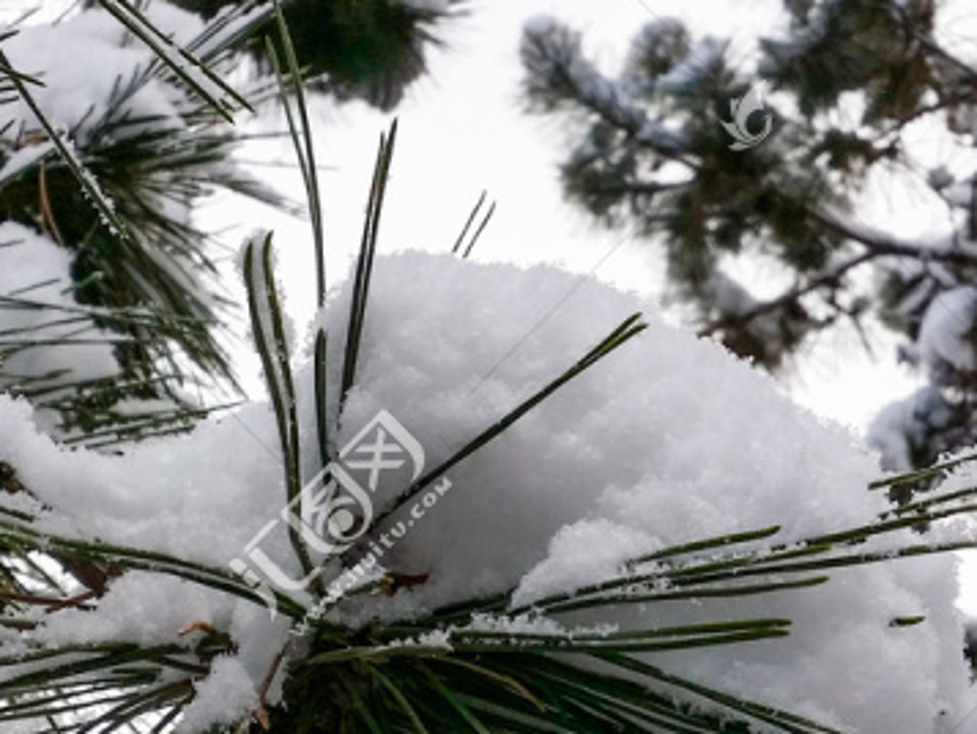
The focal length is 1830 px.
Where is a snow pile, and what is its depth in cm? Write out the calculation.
Position in the image: (551, 510)
Edges: (34, 477), (953, 568)
Apparent size = √((953 − 34)² + (568 − 477)²) = 923 px
Actual size ≈ 11.5 cm
Depth = focal length × actual size / apparent size = 1830 × 11.5 / 923 = 22.8 cm
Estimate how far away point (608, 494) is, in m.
0.222
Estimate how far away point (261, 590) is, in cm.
21.5
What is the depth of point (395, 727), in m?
0.220
